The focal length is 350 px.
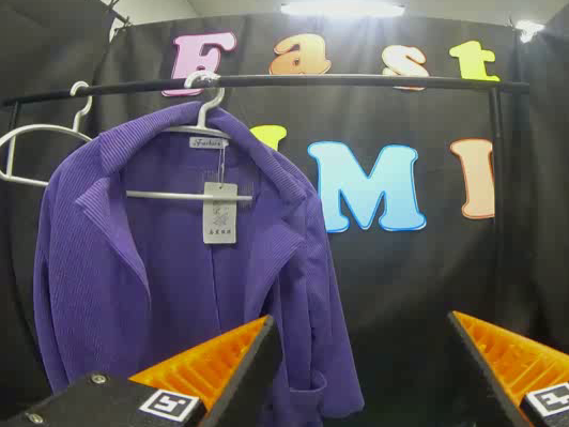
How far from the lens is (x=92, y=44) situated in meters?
1.171

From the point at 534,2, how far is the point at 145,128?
327.3 cm

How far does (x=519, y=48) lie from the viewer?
3.220ft

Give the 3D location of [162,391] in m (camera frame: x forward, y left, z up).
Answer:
(0.088, 0.041, -0.063)

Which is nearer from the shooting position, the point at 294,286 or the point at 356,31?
the point at 294,286

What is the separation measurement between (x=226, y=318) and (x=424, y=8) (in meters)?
3.119

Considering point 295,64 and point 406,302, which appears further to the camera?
point 295,64

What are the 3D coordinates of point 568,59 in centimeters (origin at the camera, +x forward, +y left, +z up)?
(67.7, -85.7, 51.9)

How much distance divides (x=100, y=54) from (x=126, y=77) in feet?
0.927

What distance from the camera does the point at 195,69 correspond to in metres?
1.167

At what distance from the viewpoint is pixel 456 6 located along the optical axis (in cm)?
218.4

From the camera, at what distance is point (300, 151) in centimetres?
102.5

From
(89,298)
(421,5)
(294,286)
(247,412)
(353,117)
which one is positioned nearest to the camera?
(247,412)

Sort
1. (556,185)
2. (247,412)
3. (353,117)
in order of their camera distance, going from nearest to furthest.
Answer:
(247,412)
(556,185)
(353,117)

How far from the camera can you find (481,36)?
1.034 m

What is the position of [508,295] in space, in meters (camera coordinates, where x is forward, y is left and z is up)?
(0.846, -0.646, -0.312)

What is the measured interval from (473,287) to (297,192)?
70.9 cm

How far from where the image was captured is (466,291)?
2.774 ft

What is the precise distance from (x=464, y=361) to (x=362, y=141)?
95.7 centimetres

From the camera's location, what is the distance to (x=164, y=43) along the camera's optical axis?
1.217m

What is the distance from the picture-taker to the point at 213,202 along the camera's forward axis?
458mm

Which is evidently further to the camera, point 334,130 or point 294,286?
point 334,130

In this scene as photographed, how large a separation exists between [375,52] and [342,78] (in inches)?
34.51
